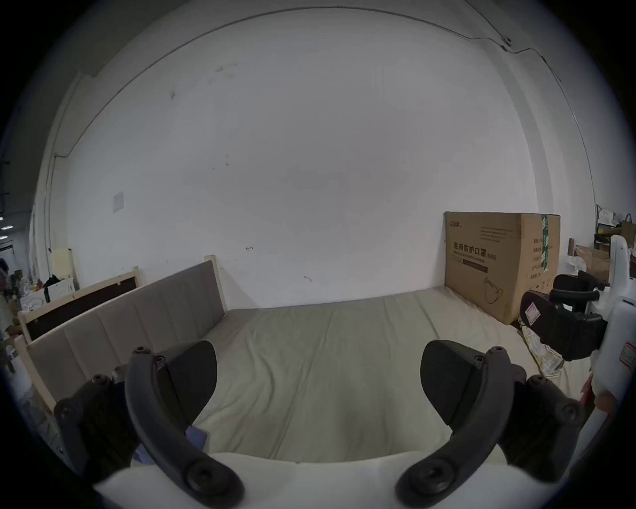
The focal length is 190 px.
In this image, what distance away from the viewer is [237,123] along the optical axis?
942 millimetres

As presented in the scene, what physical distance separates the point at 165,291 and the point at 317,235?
83.8 centimetres

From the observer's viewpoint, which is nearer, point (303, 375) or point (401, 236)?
point (303, 375)

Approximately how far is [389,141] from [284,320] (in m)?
1.209

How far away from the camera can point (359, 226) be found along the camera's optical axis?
41.93 inches

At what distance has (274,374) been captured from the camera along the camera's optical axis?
1.827 ft

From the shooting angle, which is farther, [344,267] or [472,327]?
[344,267]

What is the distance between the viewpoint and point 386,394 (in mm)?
419

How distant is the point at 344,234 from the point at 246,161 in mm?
740

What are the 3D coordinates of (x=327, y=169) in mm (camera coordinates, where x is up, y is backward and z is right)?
(493, -1006, 51)

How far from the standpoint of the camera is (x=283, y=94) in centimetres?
90.4

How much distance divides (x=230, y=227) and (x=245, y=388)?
895 millimetres

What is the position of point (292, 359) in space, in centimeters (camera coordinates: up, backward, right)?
(-39.4, -63.9, -9.6)

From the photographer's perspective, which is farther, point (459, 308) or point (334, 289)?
point (334, 289)

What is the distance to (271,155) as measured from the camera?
0.992m

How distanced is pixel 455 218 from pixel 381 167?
1.806 feet

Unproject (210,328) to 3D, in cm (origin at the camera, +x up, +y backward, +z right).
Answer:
(-41.1, -89.8, -60.5)

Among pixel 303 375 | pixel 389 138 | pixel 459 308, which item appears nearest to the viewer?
pixel 303 375

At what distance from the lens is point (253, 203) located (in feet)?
3.436

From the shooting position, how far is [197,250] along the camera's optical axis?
1.094 metres

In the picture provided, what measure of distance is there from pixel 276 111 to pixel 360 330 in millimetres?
1318

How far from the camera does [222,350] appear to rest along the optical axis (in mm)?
697

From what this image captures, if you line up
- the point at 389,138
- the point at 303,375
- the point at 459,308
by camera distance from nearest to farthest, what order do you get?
the point at 303,375 < the point at 459,308 < the point at 389,138
